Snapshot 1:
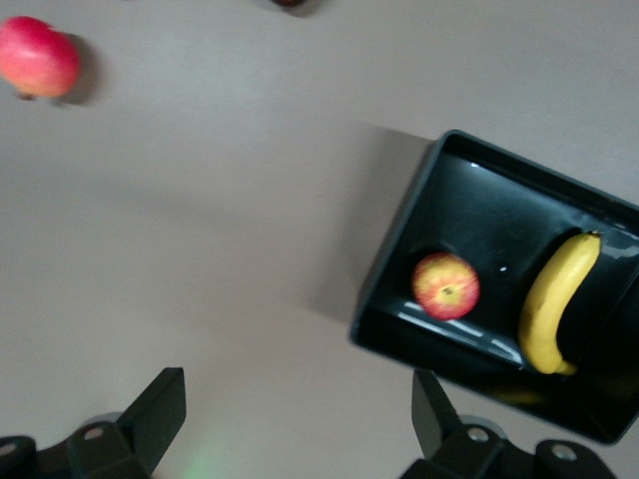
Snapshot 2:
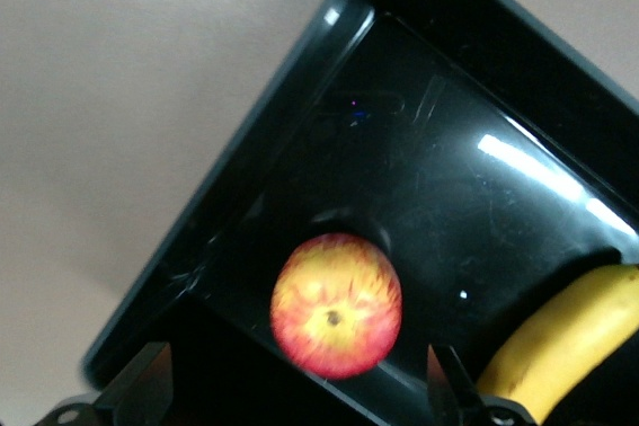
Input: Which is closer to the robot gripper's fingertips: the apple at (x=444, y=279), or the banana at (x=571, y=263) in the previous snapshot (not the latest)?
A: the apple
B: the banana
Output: A: the apple
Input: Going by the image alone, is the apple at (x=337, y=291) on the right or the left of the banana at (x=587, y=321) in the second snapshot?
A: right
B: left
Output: B: left
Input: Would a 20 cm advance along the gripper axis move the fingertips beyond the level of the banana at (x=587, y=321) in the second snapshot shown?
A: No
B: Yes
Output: B: Yes
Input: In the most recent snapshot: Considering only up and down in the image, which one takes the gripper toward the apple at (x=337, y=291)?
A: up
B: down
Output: A: up
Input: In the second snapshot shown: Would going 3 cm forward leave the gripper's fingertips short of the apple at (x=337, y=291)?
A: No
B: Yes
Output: B: Yes
